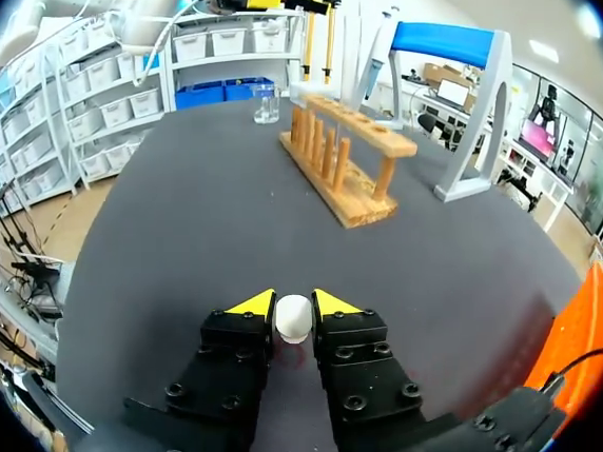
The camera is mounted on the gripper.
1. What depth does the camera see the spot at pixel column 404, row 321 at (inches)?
It's about 5.8 inches away.
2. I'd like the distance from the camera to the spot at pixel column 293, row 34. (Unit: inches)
That's 62.2 inches.
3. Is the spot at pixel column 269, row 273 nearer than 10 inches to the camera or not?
Yes
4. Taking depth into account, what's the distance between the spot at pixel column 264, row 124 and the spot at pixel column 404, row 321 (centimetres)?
That's roughly 45.7 centimetres.
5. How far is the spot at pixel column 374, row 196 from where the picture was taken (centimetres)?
Looks like 23.5 centimetres.
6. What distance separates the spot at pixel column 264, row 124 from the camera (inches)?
It's about 17.8 inches away.
